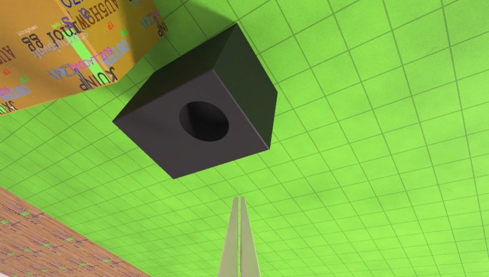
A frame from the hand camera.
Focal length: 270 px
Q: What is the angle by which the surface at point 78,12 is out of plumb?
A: 0°
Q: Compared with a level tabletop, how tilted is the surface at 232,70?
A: 90°
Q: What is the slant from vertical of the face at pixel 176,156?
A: 90°
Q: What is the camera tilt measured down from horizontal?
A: 47°
